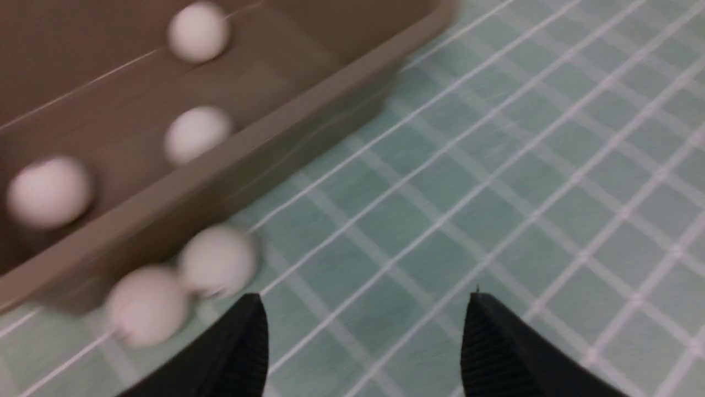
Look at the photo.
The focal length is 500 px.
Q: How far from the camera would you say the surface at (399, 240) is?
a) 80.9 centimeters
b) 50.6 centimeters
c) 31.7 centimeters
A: c) 31.7 centimeters
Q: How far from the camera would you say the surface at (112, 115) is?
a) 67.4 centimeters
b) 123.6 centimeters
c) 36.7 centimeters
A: c) 36.7 centimeters
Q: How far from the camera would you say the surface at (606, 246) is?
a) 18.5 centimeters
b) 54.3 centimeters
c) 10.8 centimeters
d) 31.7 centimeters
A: d) 31.7 centimeters
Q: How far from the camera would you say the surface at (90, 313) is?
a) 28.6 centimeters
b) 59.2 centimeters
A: a) 28.6 centimeters
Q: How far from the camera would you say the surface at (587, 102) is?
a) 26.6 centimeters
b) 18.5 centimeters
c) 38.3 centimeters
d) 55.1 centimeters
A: c) 38.3 centimeters
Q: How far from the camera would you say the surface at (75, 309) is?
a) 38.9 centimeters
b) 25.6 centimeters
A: b) 25.6 centimeters
